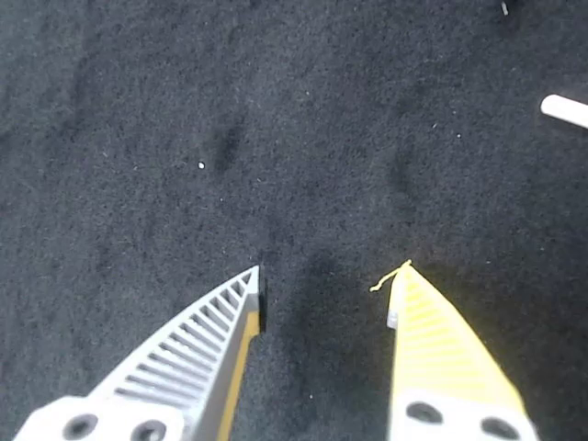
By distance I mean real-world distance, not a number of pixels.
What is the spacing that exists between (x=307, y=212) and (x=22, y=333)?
0.402 ft

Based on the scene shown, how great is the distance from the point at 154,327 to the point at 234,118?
82 mm

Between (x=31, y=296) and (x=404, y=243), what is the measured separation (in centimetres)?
14.4

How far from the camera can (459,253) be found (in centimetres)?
13.3

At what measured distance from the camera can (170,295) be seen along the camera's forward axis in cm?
15.3

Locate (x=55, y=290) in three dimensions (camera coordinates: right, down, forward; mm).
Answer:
(-89, 30, 164)

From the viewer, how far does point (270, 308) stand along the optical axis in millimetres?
144

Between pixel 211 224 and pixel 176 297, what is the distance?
2.9cm

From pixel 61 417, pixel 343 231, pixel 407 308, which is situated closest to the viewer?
pixel 61 417

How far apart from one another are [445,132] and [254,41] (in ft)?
0.26

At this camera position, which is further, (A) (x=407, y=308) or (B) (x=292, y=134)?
(B) (x=292, y=134)

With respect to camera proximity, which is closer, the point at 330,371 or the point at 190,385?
the point at 190,385

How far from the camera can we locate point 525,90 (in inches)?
5.31

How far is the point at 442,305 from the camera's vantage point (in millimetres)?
105

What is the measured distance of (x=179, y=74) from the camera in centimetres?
16.4

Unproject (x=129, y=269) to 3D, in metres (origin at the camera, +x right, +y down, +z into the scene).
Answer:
(-0.059, 0.021, 0.158)

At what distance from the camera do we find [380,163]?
0.14 metres

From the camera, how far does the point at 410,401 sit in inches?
3.04

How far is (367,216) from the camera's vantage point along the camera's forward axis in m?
0.14

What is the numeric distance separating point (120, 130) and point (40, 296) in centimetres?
7.2

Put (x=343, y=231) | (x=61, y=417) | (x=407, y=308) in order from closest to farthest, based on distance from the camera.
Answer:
(x=61, y=417), (x=407, y=308), (x=343, y=231)

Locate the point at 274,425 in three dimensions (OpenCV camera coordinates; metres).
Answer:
(-0.003, 0.070, 0.139)
